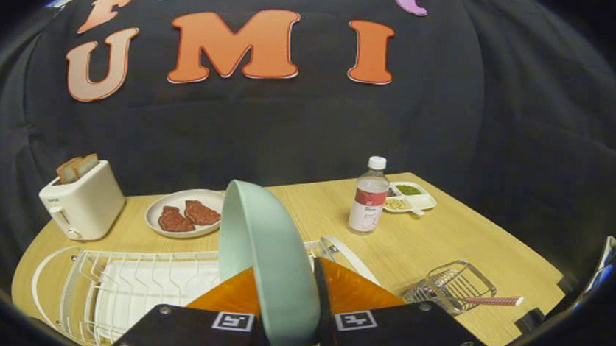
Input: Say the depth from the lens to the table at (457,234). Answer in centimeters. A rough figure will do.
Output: 44 centimeters
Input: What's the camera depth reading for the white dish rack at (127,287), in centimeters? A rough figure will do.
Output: 26 centimeters
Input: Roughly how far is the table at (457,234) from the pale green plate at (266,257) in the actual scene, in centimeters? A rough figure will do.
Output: 51 centimeters
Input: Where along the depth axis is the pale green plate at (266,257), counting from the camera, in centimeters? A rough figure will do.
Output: 10 centimeters
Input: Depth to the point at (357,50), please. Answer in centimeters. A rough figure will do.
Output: 61 centimeters
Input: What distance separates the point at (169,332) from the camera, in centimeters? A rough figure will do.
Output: 6 centimeters
